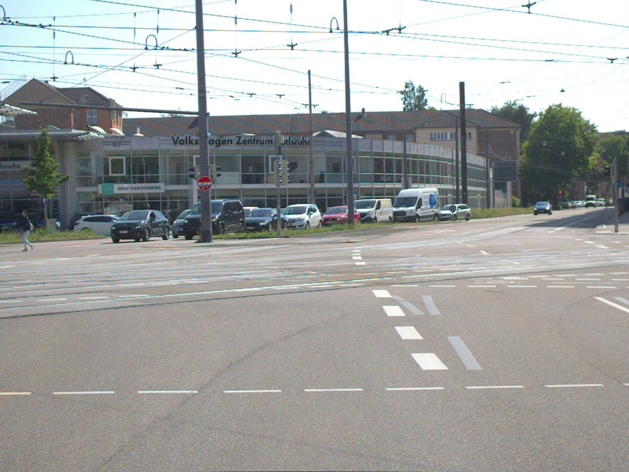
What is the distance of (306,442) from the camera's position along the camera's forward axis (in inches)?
357

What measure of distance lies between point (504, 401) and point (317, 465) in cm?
328

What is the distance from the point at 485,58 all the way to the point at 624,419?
27.0 m

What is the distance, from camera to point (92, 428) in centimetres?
951

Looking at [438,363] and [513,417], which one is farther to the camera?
[438,363]

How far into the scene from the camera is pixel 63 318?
18529mm

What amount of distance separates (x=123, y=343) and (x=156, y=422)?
5.60 metres

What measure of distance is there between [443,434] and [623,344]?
21.4 ft

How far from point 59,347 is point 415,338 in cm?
419

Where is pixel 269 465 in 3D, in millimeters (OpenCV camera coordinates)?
(-266, 1354, 8025)

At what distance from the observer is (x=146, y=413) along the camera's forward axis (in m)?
10.2

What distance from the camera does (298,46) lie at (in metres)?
34.2

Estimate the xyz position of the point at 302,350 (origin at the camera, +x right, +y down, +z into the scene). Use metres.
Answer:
(-0.13, 1.25, 14.77)

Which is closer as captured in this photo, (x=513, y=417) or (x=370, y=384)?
(x=513, y=417)

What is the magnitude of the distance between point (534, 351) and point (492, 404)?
401 centimetres

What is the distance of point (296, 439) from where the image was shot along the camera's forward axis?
911 centimetres

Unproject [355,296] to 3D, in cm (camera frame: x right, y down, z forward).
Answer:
(67, 97, 2187)

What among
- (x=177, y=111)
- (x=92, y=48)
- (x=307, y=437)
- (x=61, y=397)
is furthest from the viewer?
(x=177, y=111)

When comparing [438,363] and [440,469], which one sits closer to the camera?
[440,469]

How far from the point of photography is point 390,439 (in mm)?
9099

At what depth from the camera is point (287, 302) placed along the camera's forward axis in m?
20.8

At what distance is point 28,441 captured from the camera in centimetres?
900

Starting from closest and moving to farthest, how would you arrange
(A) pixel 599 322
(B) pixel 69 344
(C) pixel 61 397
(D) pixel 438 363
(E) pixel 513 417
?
1. (E) pixel 513 417
2. (C) pixel 61 397
3. (D) pixel 438 363
4. (B) pixel 69 344
5. (A) pixel 599 322
